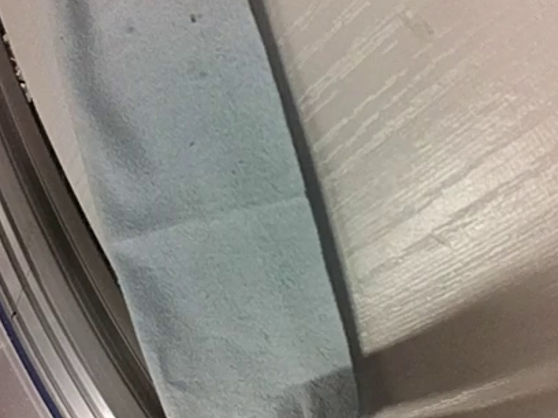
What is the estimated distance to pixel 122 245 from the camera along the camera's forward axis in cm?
12.6

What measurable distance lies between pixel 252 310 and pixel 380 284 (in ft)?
0.107

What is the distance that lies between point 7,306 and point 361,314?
172 mm

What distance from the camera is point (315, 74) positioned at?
0.077 meters

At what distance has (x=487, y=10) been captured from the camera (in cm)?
5.7

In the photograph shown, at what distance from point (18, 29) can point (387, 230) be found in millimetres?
144

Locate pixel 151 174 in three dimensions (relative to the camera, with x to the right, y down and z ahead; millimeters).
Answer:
(-31, -8, 110)

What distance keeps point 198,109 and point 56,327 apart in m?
0.102

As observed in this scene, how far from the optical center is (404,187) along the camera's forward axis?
72 millimetres

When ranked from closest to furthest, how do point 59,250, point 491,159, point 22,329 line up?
point 491,159
point 59,250
point 22,329

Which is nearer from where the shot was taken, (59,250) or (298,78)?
(298,78)

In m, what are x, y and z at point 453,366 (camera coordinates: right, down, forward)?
(0.030, 0.027, 0.074)

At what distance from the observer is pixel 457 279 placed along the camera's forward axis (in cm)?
7.0

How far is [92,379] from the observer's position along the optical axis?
14.4cm

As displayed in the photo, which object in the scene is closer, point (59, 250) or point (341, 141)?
point (341, 141)

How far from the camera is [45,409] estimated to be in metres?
0.181

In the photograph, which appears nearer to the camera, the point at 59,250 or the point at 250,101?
the point at 250,101

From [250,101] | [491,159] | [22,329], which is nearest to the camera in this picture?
[491,159]

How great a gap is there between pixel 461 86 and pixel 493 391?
0.165 feet

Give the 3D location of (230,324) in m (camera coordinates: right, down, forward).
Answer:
(-0.011, 0.027, 0.106)

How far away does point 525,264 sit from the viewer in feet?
0.205

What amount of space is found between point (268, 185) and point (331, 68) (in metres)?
0.025

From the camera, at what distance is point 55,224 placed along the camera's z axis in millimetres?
162
